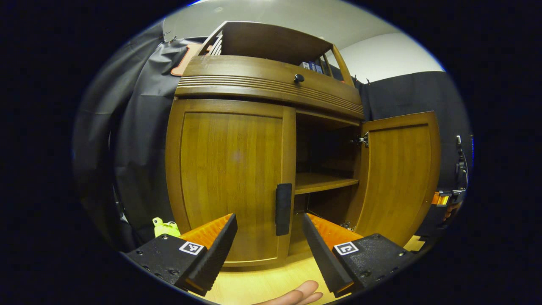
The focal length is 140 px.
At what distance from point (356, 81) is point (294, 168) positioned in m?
1.243

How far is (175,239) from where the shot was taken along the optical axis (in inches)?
2.52

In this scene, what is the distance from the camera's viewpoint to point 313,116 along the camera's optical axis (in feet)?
1.052

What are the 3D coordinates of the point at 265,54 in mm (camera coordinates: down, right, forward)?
(-626, -24, 551)

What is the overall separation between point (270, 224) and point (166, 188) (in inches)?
19.76

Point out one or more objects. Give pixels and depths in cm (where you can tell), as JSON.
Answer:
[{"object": "small lime-green toy", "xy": [166, 227]}, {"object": "light wooden tabletop", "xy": [258, 279]}, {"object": "wooden shelf", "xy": [324, 182], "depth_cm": 36.8}, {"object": "brown wooden double-door shoe cabinet", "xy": [271, 80], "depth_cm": 26.4}]

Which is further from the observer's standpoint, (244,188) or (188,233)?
(244,188)

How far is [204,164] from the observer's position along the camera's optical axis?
224 millimetres

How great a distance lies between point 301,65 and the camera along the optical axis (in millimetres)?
532

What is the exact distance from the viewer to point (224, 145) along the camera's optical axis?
0.238 m

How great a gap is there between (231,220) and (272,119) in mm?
220

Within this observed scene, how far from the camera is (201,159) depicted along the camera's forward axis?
22.3cm

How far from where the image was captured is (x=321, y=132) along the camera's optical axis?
1.825ft

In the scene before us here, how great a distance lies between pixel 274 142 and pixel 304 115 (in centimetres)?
12.3

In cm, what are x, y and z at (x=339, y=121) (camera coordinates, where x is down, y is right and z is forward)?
(-10.9, 20.1, 34.7)

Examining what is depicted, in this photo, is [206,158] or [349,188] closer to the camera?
[206,158]

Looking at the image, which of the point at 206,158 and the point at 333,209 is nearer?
the point at 206,158

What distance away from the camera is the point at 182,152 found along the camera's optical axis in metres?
0.209
